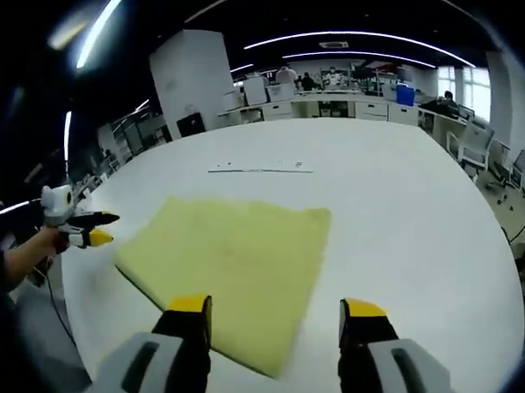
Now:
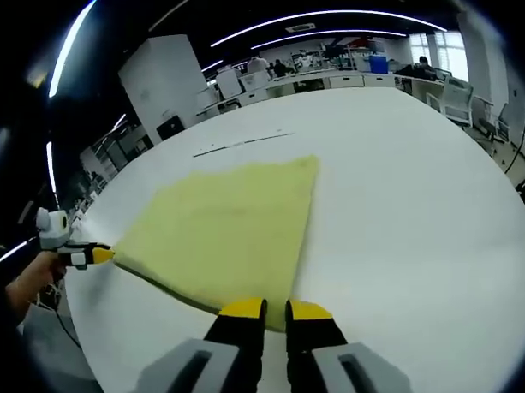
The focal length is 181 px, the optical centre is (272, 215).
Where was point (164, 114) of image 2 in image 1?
[187, 108]
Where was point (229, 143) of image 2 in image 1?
[246, 167]
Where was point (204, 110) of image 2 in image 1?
[226, 113]
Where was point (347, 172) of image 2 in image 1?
[355, 234]
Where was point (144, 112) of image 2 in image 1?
[167, 102]
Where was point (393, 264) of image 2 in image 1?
hidden
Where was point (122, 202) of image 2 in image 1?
[131, 198]
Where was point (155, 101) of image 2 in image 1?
[180, 94]
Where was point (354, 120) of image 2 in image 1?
[374, 166]
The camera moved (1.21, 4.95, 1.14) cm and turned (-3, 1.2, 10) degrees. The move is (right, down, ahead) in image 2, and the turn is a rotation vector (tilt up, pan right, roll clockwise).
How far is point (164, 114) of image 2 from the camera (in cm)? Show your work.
Match in image 1: (187, 108)
Lens distortion: too large to triangulate
Depth by eye ≈ 214.8 cm
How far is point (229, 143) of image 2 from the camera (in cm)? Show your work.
Match in image 1: (246, 167)
Lens distortion: too large to triangulate
Depth by eye ≈ 44.0 cm
